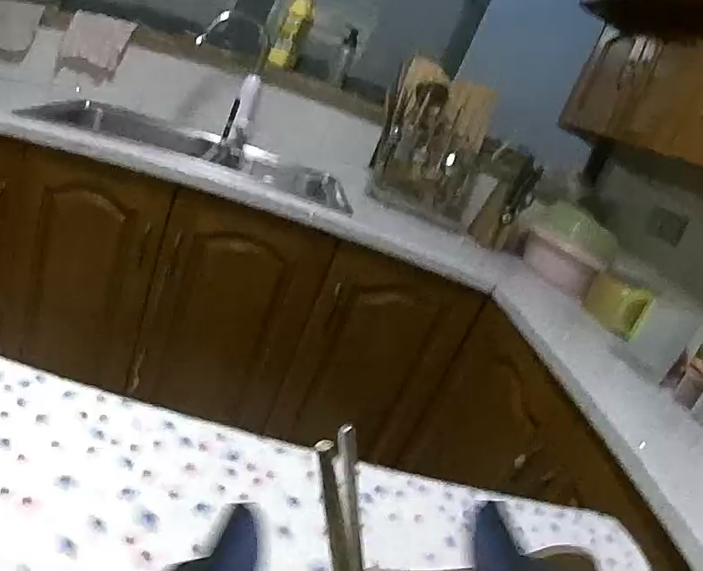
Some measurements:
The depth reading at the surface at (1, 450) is 0.32 meters.
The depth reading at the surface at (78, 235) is 1.07 meters.
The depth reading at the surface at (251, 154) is 1.47 meters.
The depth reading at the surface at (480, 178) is 1.62 meters.
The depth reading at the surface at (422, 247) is 1.22 meters.
